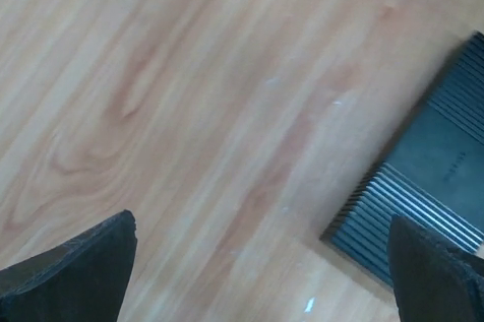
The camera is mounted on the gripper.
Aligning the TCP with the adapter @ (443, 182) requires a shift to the right.
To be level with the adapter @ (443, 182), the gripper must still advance 5.7 cm.
